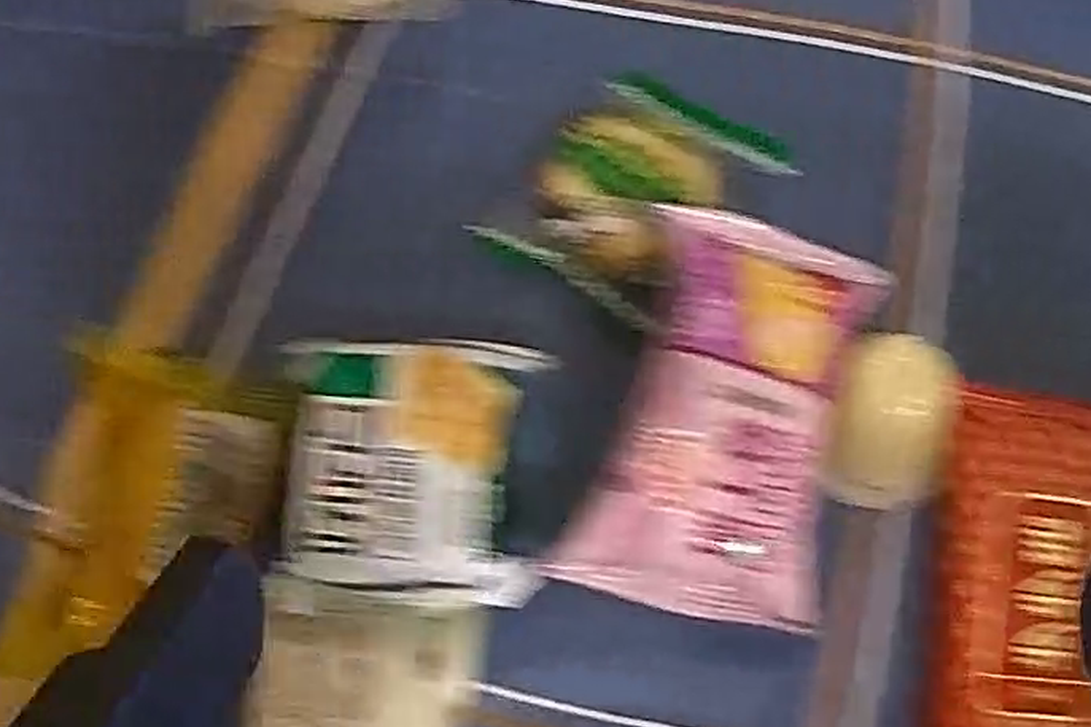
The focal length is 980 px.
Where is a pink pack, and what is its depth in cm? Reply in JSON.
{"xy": [700, 522], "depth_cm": 22.1}
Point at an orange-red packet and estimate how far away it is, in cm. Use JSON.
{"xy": [1045, 471], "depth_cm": 24.7}
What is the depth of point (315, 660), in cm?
21.9
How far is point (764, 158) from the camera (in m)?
0.285
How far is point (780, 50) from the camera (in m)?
0.324
